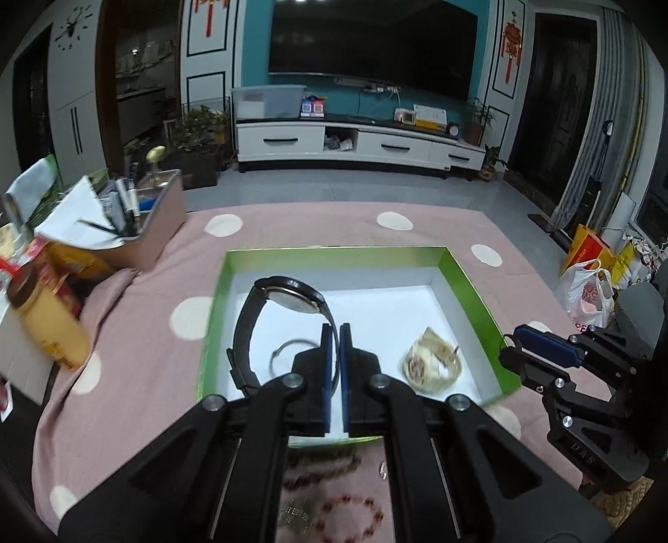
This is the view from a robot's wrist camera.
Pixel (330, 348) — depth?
roughly 101 mm

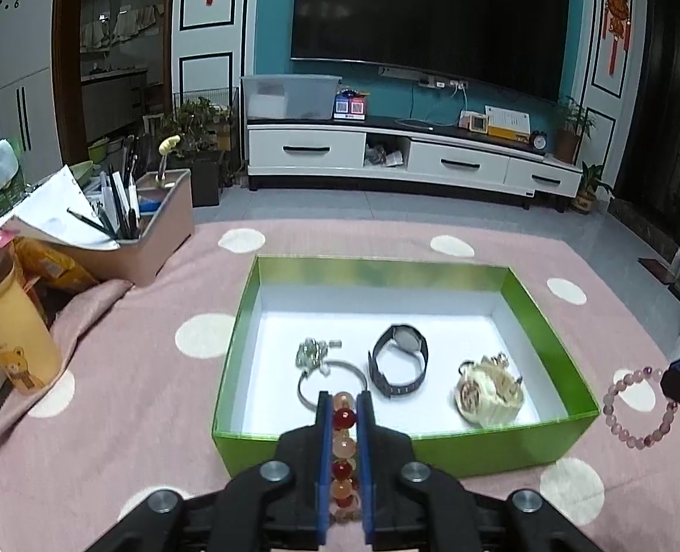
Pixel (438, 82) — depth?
roughly 1882 mm

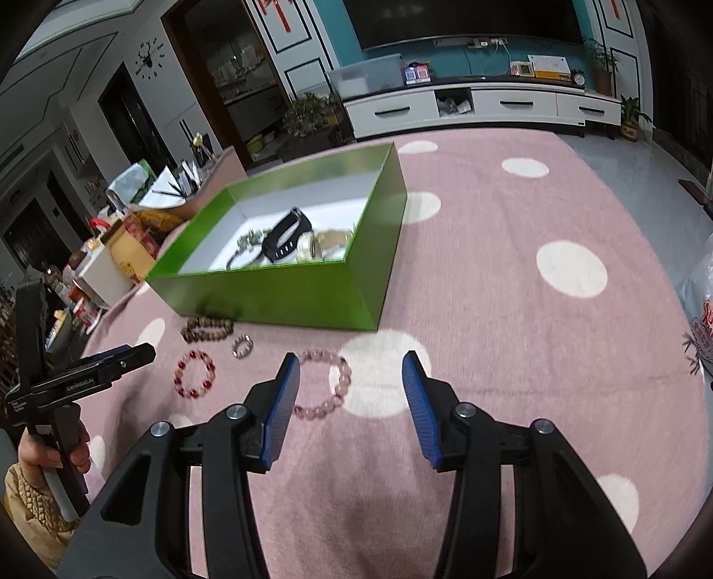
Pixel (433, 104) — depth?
roughly 1405 mm

